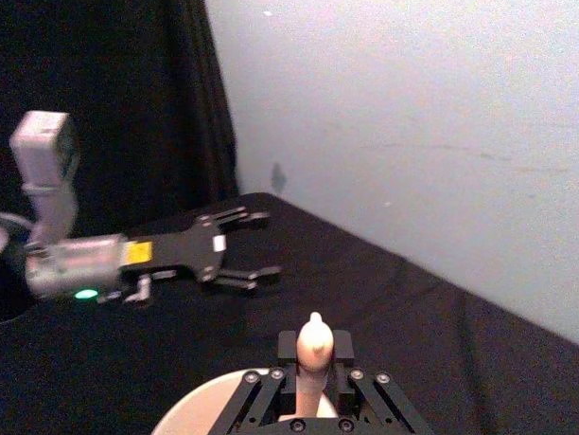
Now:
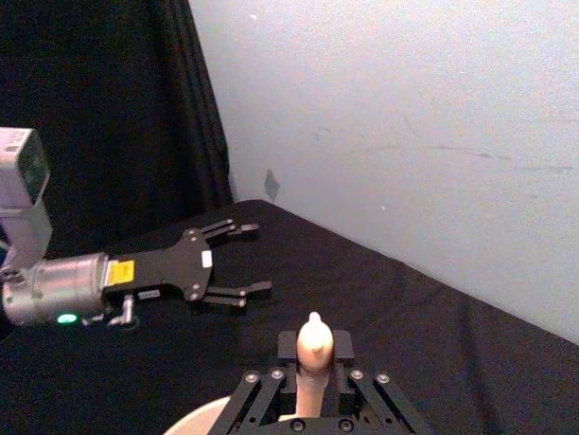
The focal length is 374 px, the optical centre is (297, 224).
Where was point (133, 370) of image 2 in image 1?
[143, 348]
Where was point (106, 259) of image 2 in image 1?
[124, 240]
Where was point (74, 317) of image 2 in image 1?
[93, 293]
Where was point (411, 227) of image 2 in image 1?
[413, 224]
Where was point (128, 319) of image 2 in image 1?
[142, 297]
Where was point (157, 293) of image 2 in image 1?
[172, 273]
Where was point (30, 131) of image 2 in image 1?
[65, 115]
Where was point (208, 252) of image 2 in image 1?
[220, 237]
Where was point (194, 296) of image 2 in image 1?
[206, 277]
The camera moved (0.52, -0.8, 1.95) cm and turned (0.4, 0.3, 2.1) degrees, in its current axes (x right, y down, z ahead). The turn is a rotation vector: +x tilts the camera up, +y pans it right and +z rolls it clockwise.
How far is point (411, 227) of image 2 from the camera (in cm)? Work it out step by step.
Same point in image 1: (413, 224)
Lens distortion: small
With the camera's turn undone = (413, 224) rotated by (-0.4, -0.3, -2.1) degrees = (411, 222)
Parallax in y = 222 - 227 = -5 px, too small to triangulate
Estimated depth ≈ 51.1 cm
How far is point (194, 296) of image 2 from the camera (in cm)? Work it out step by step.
Same point in image 1: (206, 277)
Lens distortion: small
With the camera's turn undone = (206, 277) rotated by (-0.4, -0.3, -2.1) degrees = (206, 283)
Parallax in y = 283 - 296 = -13 px
Pixels from centre = 283 - 224 = 59 px
Depth = (focal length · move down - pixels from centre · move ahead) / parallax = (374 · (-0.8) - 59 · 1.95) / (-13) = (-299.2 - 115.05) / (-13) = -414.25 / (-13) = 31.9 cm
